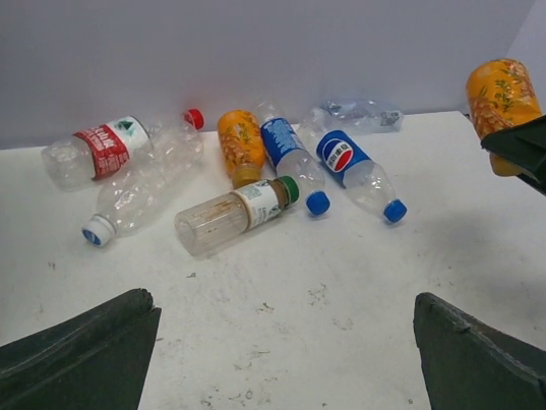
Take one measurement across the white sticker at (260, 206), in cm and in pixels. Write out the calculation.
Actual size: about 4.9 cm
Edges: (252, 184), (265, 221)
Apparent size = sqrt((265 - 252)^2 + (221 - 184)^2) = 39 px
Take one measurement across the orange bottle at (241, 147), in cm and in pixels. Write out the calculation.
Actual size: about 5.8 cm
Edges: (223, 152), (262, 142)
Apparent size = sqrt((262 - 223)^2 + (152 - 142)^2) = 40 px
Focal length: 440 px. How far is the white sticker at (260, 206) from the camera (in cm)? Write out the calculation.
Distance from the camera = focal length * actual size / apparent size = 440 * 4.9 / 39 = 55.3 cm
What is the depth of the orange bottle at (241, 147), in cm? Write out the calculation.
Distance from the camera = focal length * actual size / apparent size = 440 * 5.8 / 40 = 63.8 cm
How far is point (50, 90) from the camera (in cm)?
56.9
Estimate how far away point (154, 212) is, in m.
0.569
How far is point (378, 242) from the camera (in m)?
0.617
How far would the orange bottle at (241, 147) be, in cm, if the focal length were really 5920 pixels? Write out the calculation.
Distance from the camera = focal length * actual size / apparent size = 5920 * 5.8 / 40 = 858.4 cm
